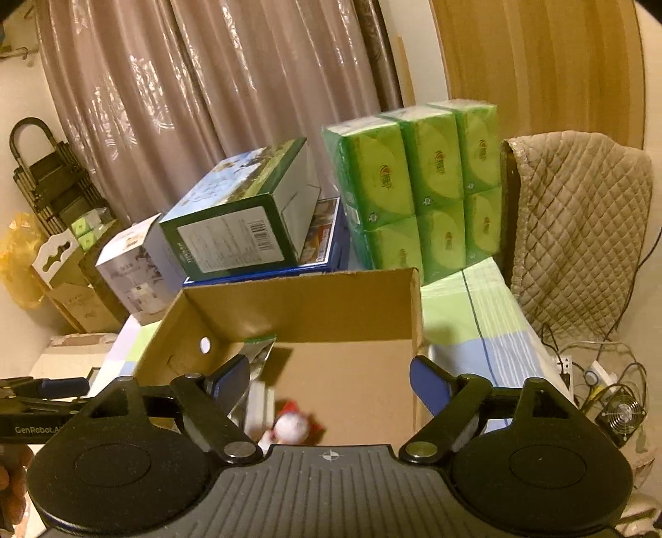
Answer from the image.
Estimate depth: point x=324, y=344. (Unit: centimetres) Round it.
45 centimetres

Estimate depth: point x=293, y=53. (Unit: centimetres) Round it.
101 centimetres

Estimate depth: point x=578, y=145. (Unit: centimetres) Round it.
38 centimetres

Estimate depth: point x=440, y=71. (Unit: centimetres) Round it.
42 centimetres

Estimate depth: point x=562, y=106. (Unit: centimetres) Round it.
38 centimetres

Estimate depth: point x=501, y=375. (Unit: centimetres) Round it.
33 centimetres

